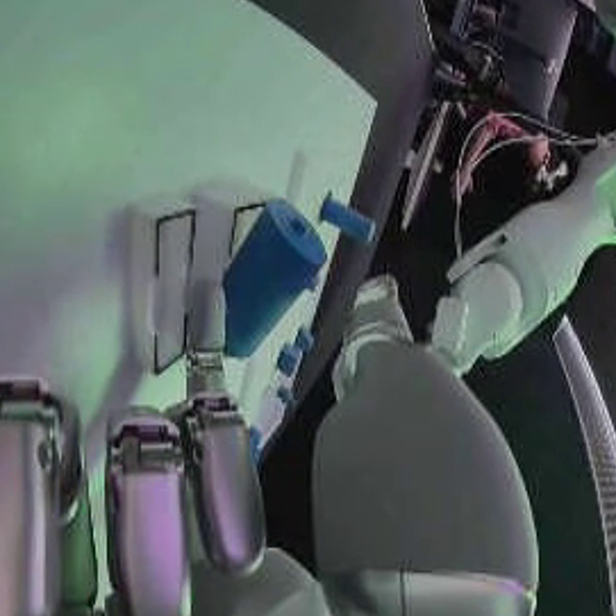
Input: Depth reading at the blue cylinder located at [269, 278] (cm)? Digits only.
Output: 12.5
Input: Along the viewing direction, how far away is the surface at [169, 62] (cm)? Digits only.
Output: 8.1
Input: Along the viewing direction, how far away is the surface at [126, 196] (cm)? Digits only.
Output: 8.6
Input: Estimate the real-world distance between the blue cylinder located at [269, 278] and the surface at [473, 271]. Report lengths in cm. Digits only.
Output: 32.9
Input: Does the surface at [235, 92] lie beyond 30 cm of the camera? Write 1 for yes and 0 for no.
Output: 0
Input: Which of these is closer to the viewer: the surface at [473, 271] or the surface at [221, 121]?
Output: surface at [221, 121]
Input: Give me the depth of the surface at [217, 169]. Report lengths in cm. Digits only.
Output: 12.1
